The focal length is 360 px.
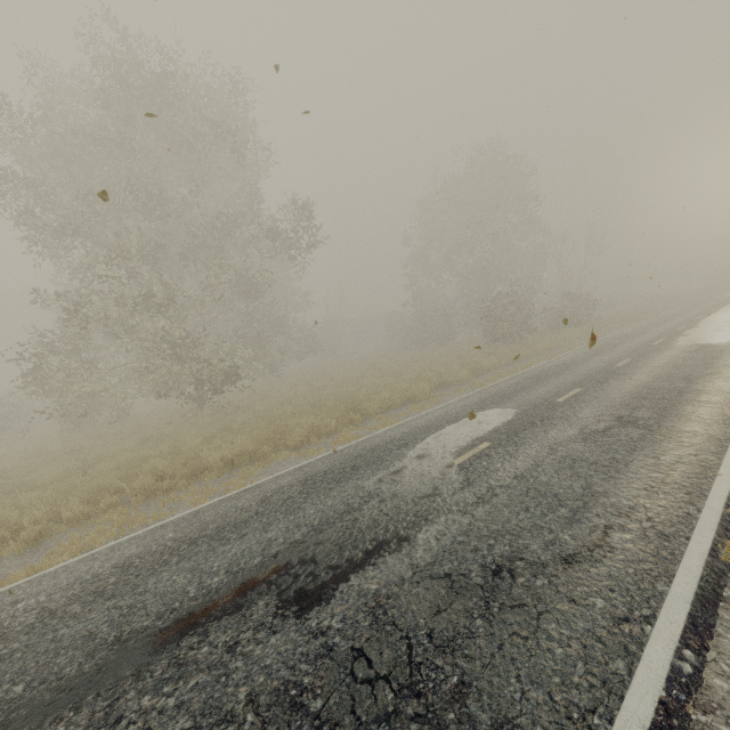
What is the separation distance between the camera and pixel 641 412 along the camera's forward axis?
27.0ft

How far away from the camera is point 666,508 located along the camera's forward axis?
477 centimetres

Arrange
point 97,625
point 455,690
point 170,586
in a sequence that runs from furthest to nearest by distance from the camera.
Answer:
point 170,586, point 97,625, point 455,690

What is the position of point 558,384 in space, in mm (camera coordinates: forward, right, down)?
(11984, 6348, 655)

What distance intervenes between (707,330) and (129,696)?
23.9m

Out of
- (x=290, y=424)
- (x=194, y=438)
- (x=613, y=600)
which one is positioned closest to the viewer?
(x=613, y=600)

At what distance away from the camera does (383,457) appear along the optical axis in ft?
26.9

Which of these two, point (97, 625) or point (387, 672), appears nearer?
point (387, 672)

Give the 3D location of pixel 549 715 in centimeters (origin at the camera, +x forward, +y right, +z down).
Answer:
(264, 133, 254)

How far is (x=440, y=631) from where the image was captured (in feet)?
11.3

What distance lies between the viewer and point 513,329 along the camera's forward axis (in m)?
26.2

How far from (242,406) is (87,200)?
10.8 meters

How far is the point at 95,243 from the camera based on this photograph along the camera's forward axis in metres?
16.1

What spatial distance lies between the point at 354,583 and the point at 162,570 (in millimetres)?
2982

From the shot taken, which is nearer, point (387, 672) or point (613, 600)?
point (387, 672)

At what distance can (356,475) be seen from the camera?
7488mm

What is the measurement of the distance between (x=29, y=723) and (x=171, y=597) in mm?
1506

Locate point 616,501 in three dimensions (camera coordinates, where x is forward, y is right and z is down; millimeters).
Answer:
(5066, 3491, 1892)

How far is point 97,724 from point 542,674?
372 cm

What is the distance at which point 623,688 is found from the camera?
275 centimetres
